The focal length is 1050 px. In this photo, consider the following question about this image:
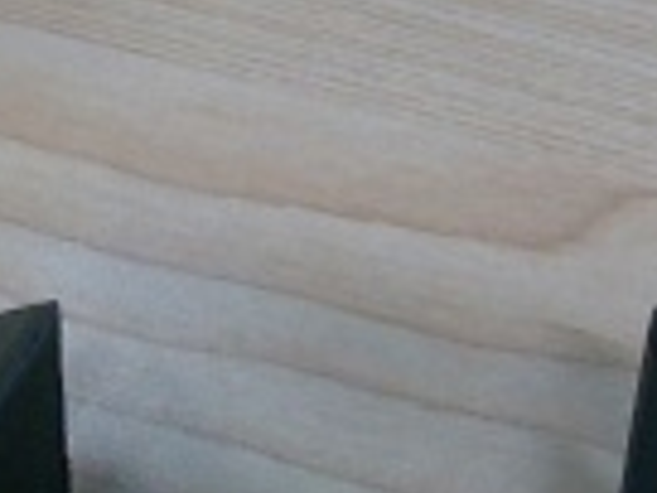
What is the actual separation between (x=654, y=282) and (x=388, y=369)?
3.4 cm

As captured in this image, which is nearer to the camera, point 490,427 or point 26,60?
point 490,427

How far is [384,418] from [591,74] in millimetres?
58

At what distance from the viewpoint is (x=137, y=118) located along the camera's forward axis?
0.444 ft

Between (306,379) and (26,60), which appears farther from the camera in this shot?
(26,60)

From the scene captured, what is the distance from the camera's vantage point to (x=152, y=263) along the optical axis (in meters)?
0.123

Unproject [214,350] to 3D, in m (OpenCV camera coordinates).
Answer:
(-0.013, 0.012, 0.117)

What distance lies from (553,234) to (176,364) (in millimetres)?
48

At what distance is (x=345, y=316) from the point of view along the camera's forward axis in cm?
12.0

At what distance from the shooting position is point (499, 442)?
0.112 meters

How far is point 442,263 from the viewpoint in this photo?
125mm

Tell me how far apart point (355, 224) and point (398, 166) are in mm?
11

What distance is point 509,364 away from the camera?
0.118 metres

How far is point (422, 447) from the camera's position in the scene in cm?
11.1

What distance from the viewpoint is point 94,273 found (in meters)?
0.122

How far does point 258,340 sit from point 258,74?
40 mm

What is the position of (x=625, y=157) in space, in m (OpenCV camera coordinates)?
(0.037, -0.011, 0.136)

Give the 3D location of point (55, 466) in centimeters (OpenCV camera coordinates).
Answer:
(-2.5, 2.0, 9.2)

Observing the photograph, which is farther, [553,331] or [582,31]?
[582,31]

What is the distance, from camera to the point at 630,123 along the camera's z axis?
139mm

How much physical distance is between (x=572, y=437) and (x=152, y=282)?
0.050m
